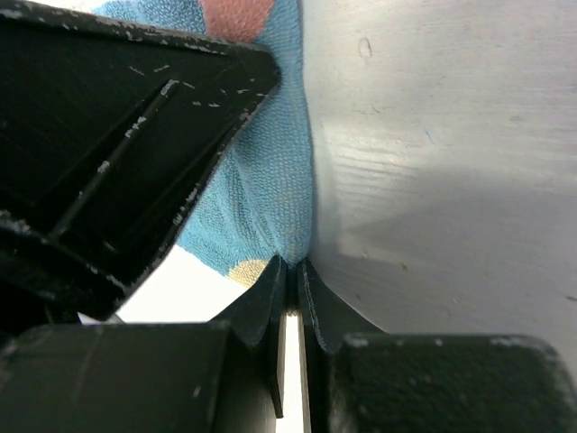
Input: The point at (225, 195) and the point at (435, 230): which is further from the camera?
Output: The point at (225, 195)
Input: nearer the camera? the point at (508, 125) or the point at (261, 41)
Output: The point at (508, 125)
Input: the point at (334, 174) or the point at (456, 267) nearer to camera
Output: The point at (456, 267)
Input: Depth estimate for the point at (280, 59), please.
Output: 0.11 m
Input: Quick check: how far is the point at (456, 267) from the point at (334, 174)?
Output: 0.05 m
